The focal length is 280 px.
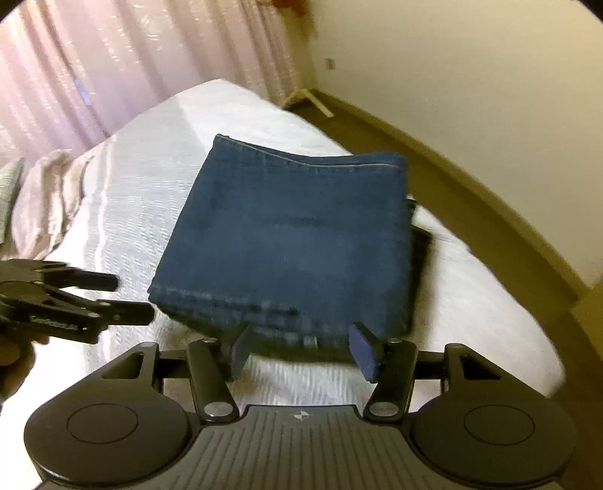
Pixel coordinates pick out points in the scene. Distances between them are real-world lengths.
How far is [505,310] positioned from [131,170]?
83.6cm

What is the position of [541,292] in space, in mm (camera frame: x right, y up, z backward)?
(894, -101, -776)

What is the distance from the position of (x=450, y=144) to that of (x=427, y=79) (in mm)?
311

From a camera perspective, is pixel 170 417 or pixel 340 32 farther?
pixel 340 32

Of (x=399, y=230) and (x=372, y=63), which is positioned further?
(x=372, y=63)

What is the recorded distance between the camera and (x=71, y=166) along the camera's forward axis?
0.762 metres

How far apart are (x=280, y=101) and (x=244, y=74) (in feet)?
1.119

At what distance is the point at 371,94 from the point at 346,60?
10.11 inches

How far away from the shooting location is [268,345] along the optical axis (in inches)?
11.00

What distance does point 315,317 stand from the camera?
232mm

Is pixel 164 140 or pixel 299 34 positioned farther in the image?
pixel 299 34

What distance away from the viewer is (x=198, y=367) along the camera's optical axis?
76 millimetres

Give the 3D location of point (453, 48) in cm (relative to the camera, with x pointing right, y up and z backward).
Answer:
(54.9, 78.8, -68.6)

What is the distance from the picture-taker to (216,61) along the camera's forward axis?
4.349 feet

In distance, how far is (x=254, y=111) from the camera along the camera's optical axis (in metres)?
0.599

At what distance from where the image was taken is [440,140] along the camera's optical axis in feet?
3.596

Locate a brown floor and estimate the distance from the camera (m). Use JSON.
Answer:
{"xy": [459, 201], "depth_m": 1.078}

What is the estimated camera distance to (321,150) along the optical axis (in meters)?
0.451
